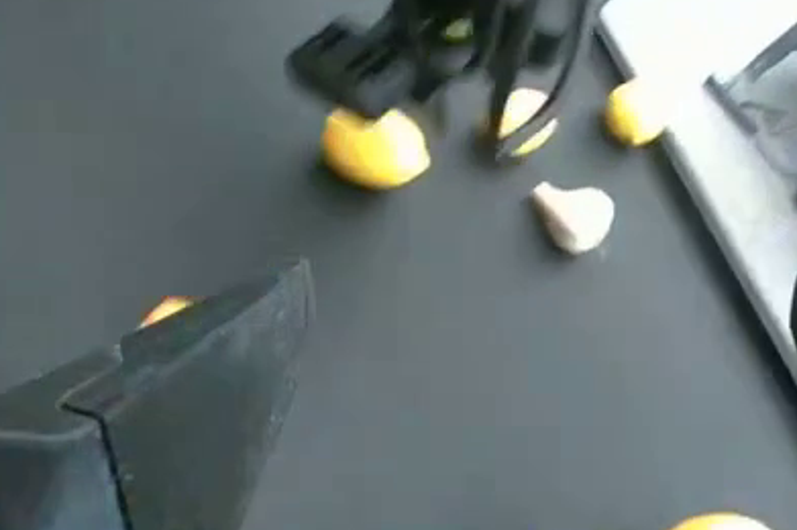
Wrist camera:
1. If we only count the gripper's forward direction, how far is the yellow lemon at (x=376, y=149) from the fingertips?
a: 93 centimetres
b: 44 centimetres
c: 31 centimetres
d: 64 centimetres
c
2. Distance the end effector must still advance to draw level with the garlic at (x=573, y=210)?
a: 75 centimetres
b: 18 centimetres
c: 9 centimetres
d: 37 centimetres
d
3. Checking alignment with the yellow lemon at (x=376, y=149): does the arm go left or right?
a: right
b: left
b
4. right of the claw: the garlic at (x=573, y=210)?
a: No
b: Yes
b
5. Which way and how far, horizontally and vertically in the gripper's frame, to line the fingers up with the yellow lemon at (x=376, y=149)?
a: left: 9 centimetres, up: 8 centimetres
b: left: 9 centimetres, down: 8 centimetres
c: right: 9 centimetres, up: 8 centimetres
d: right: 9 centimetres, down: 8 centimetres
b
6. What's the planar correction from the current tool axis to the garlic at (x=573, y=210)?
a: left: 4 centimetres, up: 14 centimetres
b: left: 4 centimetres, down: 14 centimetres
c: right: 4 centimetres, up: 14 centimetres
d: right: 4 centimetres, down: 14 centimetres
d
